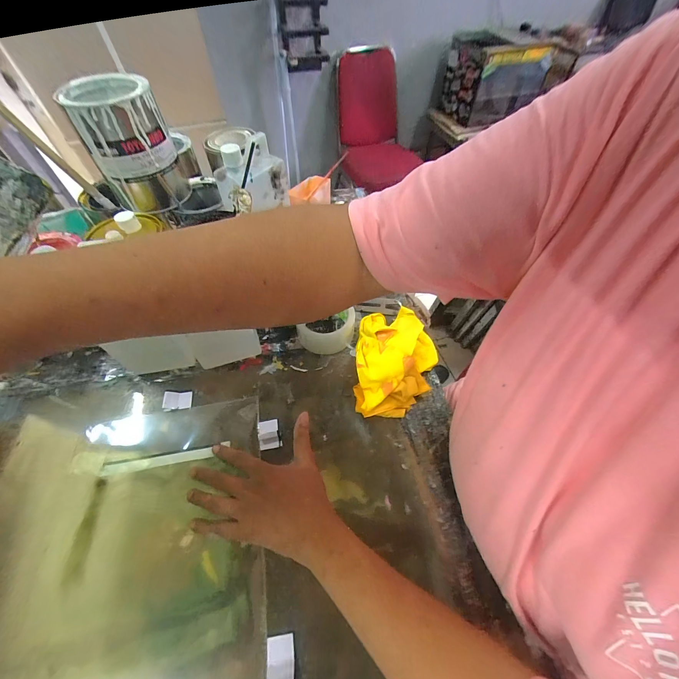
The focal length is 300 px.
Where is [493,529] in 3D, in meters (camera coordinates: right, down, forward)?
(0.149, 0.185, 0.293)

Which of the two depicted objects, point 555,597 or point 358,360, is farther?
point 358,360

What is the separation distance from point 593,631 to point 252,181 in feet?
1.784

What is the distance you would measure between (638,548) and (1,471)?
0.645 m

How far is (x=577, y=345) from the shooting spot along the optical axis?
199mm

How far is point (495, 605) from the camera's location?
1.042 ft

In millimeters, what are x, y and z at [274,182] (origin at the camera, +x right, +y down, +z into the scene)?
(-101, -243, 468)

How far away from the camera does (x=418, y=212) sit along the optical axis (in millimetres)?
222

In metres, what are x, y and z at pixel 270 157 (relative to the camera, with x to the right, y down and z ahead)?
(-0.104, -0.275, 0.455)

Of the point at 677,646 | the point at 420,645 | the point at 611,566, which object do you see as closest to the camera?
the point at 677,646

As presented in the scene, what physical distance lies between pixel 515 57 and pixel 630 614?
2.490 meters

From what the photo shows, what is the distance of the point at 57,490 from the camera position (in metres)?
0.389

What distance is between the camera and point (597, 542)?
7.21 inches

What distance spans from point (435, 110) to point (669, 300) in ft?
8.539

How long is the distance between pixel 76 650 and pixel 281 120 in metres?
1.829

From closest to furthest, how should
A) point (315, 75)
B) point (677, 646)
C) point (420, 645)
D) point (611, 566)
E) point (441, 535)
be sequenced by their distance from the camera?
1. point (677, 646)
2. point (611, 566)
3. point (420, 645)
4. point (441, 535)
5. point (315, 75)

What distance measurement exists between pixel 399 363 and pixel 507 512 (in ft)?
0.706

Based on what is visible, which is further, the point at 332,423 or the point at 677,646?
the point at 332,423

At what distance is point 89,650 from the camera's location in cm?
31.0

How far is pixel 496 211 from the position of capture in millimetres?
201

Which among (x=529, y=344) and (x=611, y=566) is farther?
(x=529, y=344)

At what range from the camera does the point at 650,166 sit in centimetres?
15.8

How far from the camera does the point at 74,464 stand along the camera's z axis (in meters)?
0.404
